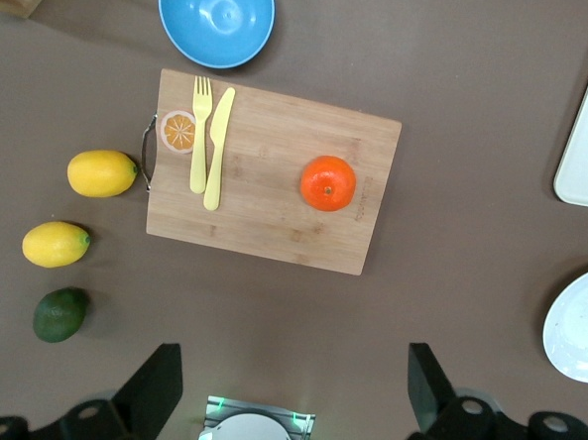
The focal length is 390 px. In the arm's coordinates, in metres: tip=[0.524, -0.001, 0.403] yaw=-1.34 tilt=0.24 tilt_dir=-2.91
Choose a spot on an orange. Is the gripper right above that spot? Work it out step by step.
Orange: pixel (329, 181)
Going straight down, the gripper lands at: (311, 166)
Offset right in the image ≈ 0.022 m
Offset up in the image ≈ -0.015 m
Image right, in the arm's axes = (cos(yaw), sin(yaw)) = (cos(-1.34), sin(-1.34)) = (0.229, -0.973)
Image up, in the arm's axes = (-sin(yaw), cos(yaw)) = (0.973, 0.229)
Move = offset right · image right + offset up · image up = 0.022 · (0.229, -0.973) + (-0.015) · (0.973, 0.229) = (-0.010, -0.025) m
Goal = tip + move = (0.524, -0.001) + (-0.010, -0.025) = (0.514, -0.026) m
Distance to move = √((-0.010)² + (-0.025)²) = 0.027 m
Lined up (within 0.02 m)? 0.027 ≥ 0.02, so no
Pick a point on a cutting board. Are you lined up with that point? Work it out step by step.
Cutting board: pixel (263, 217)
Going straight down, the gripper lands at: (311, 166)
Offset right in the image ≈ -0.075 m
Offset up in the image ≈ -0.082 m
Image right, in the arm's axes = (cos(yaw), sin(yaw)) = (cos(-1.34), sin(-1.34)) = (0.229, -0.973)
Image up, in the arm's axes = (-sin(yaw), cos(yaw)) = (0.973, 0.229)
Move = offset right · image right + offset up · image up = -0.075 · (0.229, -0.973) + (-0.082) · (0.973, 0.229) = (-0.097, 0.054) m
Goal = tip + move = (0.524, -0.001) + (-0.097, 0.054) = (0.427, 0.053) m
Distance to move = √((-0.097)² + 0.054²) = 0.111 m
Lined up (within 0.02 m)? 0.111 ≥ 0.02, so no
